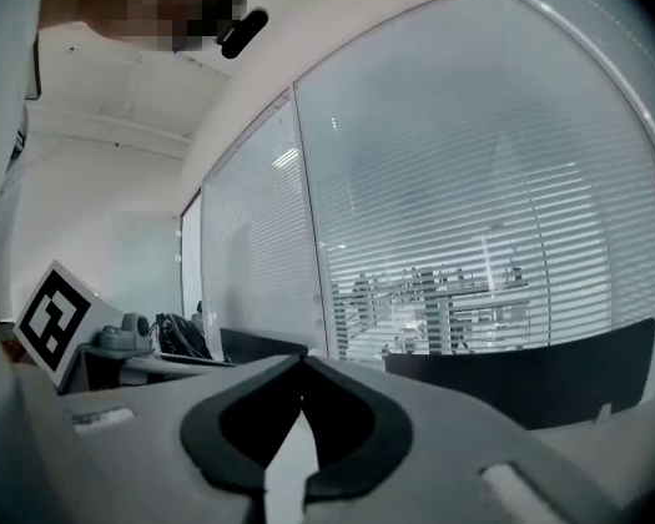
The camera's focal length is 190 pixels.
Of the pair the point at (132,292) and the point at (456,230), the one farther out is the point at (132,292).
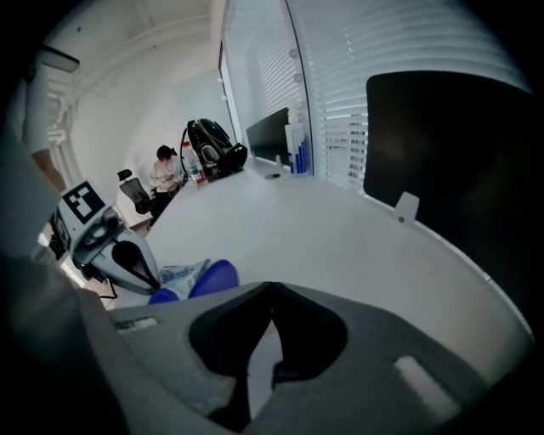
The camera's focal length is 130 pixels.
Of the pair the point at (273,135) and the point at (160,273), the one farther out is the point at (273,135).
